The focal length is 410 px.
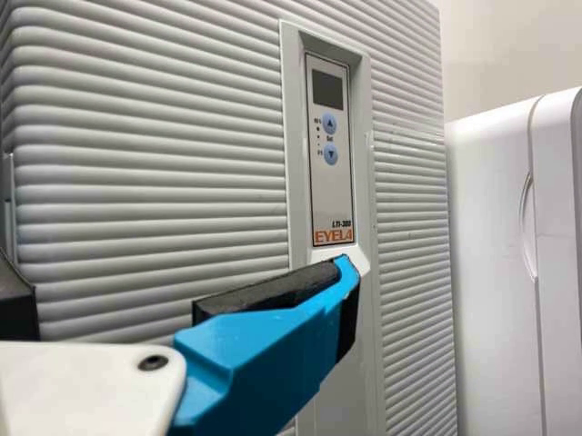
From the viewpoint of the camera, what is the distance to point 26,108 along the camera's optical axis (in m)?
0.144

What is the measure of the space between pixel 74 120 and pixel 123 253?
2.11 inches

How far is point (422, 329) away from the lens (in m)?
0.306

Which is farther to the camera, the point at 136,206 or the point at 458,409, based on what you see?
the point at 458,409

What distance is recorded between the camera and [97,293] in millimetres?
158

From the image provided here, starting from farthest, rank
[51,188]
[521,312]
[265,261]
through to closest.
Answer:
1. [521,312]
2. [265,261]
3. [51,188]

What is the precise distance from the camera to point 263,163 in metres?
0.209

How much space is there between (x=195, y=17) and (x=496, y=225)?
25.4cm

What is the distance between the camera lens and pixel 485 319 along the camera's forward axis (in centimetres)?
32.1

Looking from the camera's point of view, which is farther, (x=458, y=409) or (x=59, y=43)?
(x=458, y=409)

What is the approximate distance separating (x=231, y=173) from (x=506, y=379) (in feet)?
0.869

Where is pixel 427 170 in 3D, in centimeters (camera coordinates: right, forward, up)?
(10.6, 31.2, 3.4)

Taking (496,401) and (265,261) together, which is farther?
(496,401)

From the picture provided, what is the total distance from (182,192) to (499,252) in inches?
9.71

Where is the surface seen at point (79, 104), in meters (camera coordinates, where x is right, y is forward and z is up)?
(-0.078, 0.154, 0.041)

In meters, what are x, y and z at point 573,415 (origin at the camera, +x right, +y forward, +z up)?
(0.191, 0.272, -0.135)

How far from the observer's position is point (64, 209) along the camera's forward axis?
151 mm

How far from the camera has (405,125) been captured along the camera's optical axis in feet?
0.962

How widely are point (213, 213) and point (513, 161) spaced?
0.756ft

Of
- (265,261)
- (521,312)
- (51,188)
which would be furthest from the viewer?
(521,312)

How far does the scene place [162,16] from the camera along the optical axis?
17.5cm

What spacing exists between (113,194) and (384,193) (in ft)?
0.583

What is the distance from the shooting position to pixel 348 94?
0.259m
